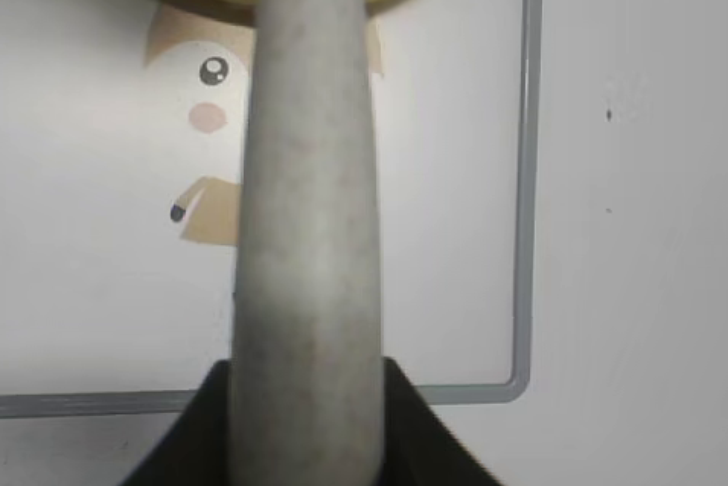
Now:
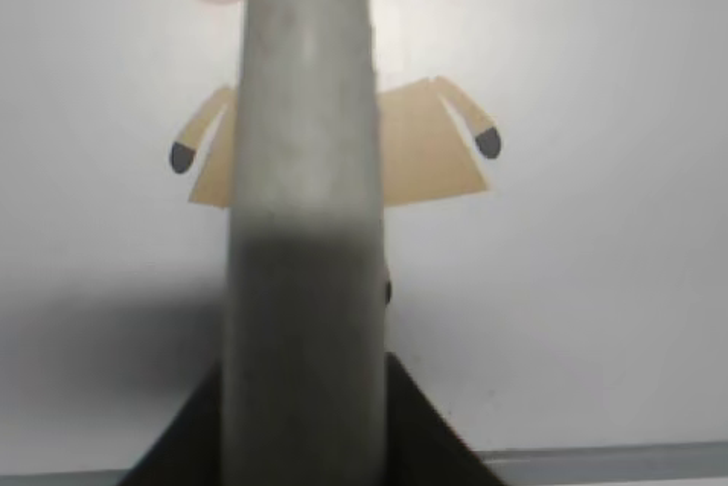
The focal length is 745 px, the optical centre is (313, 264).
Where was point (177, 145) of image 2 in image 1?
[175, 206]
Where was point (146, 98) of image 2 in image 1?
[160, 180]
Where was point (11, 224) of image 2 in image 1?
[75, 244]
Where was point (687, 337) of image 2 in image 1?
[431, 318]
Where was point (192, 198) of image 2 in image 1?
[182, 236]
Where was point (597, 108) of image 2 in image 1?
[390, 203]
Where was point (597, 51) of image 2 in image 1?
[391, 175]
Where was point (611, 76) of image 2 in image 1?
[397, 188]
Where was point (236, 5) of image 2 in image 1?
[213, 136]
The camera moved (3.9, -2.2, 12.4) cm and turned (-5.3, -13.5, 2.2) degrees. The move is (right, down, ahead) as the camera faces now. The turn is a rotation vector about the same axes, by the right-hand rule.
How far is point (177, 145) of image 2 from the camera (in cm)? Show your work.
In image 1: (175, 206)
Lens distortion: small
With the camera's turn undone = (175, 206) rotated by (5.3, 13.5, -2.2) degrees = (348, 139)
Shift in x = 348 − 177 = 171 px
Pixels from centre = 348 − 313 = 35 px
Depth = (focal length × move right − pixels from centre × move ahead) / shift = (745 × 3.9 − 35 × 12.4) / 171 = (2905.5 − 434) / 171 = 2471.5 / 171 = 14.5 cm
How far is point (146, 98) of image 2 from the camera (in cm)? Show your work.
In image 1: (160, 180)
Lens distortion: small
With the camera's turn undone = (160, 180) rotated by (5.3, 13.5, -2.2) degrees = (332, 114)
Shift in x = 332 − 146 = 186 px
Pixels from centre = 332 − 313 = 19 px
Depth = (focal length × move right − pixels from centre × move ahead) / shift = (745 × 3.9 − 19 × 12.4) / 186 = (2905.5 − 235.6) / 186 = 2669.9 / 186 = 14.4 cm
